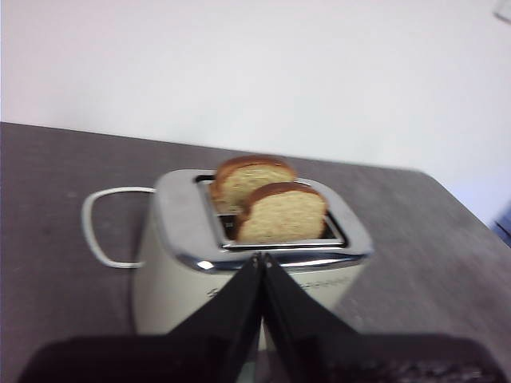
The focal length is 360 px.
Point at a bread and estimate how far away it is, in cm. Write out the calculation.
Position in the image: (284, 211)
Opposite edges: (281, 183), (281, 241)
Size in the image = 241 − 183 = 58 px
True size ≈ 6.4 cm
Depth = focal length × true size / size in the image = 360 × 6.4 / 58 = 39.7 cm
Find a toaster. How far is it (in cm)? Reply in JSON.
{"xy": [190, 255], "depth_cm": 32.8}
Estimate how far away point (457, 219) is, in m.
0.999
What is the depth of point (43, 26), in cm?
61.4
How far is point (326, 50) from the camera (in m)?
0.812
